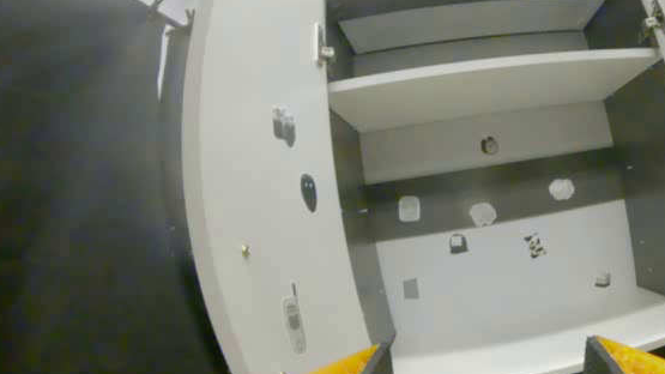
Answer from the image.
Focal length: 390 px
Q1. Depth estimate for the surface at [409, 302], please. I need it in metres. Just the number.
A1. 0.660

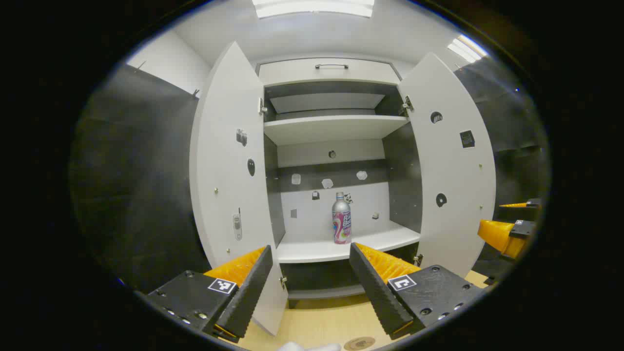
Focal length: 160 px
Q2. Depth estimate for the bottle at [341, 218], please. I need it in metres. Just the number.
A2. 0.469

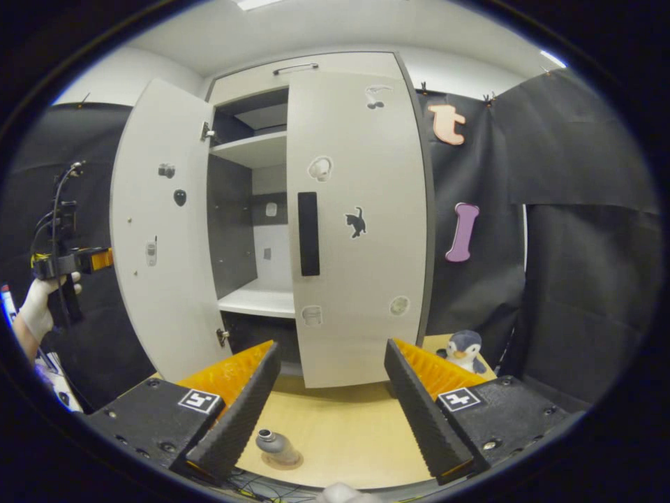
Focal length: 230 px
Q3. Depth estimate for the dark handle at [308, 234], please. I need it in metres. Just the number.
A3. 0.383

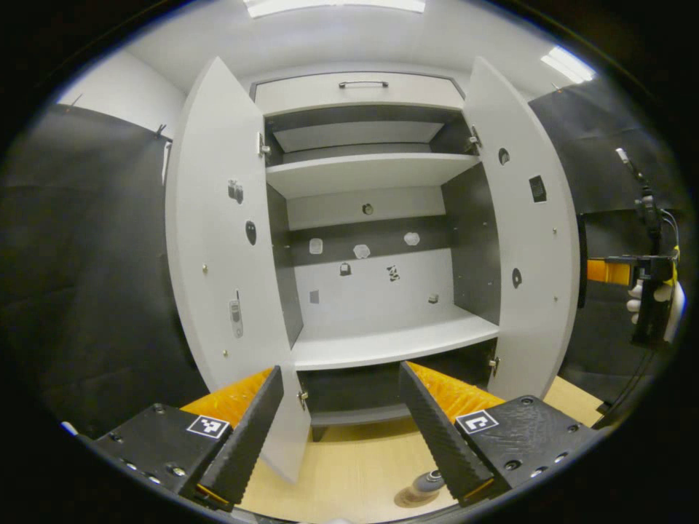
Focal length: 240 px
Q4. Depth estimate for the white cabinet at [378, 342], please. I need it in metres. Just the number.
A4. 0.485

